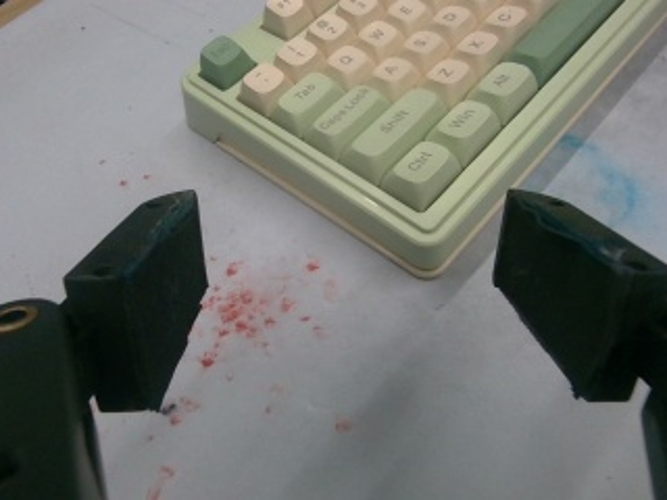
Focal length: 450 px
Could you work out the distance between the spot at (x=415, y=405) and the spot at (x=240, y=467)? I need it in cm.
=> It comes to 5.6 cm.
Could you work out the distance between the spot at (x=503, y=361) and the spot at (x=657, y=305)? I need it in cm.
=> It comes to 6.8 cm.
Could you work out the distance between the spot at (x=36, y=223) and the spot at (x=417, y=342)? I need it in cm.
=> It comes to 18.4 cm.
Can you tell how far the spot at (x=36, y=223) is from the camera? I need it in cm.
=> It's 21.1 cm away.
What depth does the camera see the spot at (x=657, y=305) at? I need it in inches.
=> Maybe 3.0 in.
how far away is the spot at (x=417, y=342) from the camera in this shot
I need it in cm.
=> 14.7 cm or so.
